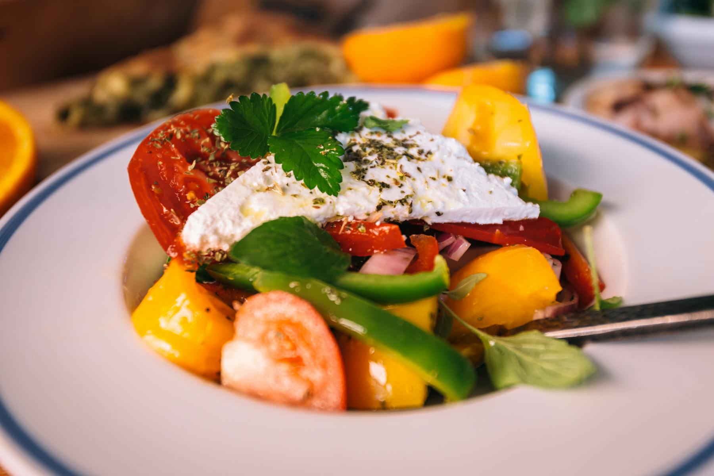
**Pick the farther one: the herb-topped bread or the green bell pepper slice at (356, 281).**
the herb-topped bread

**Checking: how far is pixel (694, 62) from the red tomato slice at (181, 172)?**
37.8 centimetres

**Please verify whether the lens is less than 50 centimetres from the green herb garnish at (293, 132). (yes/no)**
yes

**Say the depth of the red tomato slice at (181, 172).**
25.0 centimetres

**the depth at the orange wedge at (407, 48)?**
41.6 centimetres

